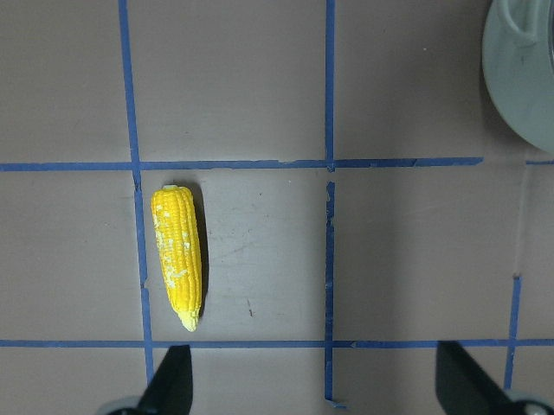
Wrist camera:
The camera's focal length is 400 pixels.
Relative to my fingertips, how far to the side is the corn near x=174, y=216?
0.13 m left
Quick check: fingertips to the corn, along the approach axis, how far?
approximately 0.30 m
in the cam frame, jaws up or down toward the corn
up
